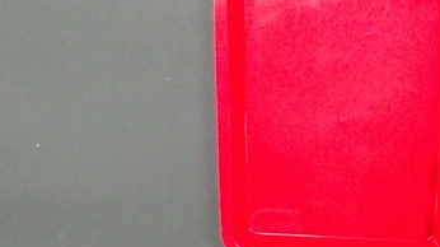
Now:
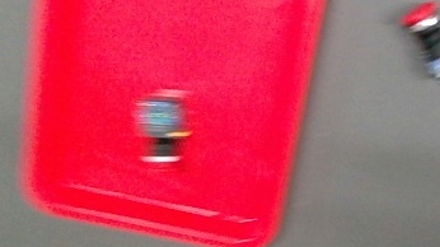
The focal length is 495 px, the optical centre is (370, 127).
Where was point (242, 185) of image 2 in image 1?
[419, 206]
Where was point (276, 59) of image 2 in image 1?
[436, 77]
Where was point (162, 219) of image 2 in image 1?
out of view
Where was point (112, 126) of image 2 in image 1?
[289, 171]
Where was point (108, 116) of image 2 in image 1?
[284, 162]
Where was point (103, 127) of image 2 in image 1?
[280, 173]
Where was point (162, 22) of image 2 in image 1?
[323, 63]
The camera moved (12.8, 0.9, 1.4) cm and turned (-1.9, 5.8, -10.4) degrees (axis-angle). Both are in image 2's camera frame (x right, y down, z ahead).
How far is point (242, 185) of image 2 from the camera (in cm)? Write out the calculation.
In image 1: (419, 206)
Lens distortion: small
With the camera's turn undone = (419, 206) rotated by (1.9, -5.8, 10.4) degrees = (355, 192)
Parallax in x = 355 - 242 = 113 px
Pixels from centre = 355 - 370 = -15 px
Depth = (focal length × move right - pixels from centre × move ahead) / parallax = (495 × 12.8 - (-15) × 1.4) / 113 = (6336 - (-21)) / 113 = 6357 / 113 = 56.3 cm
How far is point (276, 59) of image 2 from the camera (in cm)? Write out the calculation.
In image 1: (436, 77)
Lens distortion: small
With the camera's turn undone = (436, 77) rotated by (1.9, -5.8, 10.4) degrees = (395, 69)
Parallax in x = 395 - 276 = 119 px
Pixels from centre = 395 - 370 = 25 px
Depth = (focal length × move right - pixels from centre × move ahead) / parallax = (495 × 12.8 - 25 × 1.4) / 119 = (6336 - 35) / 119 = 6301 / 119 = 52.9 cm
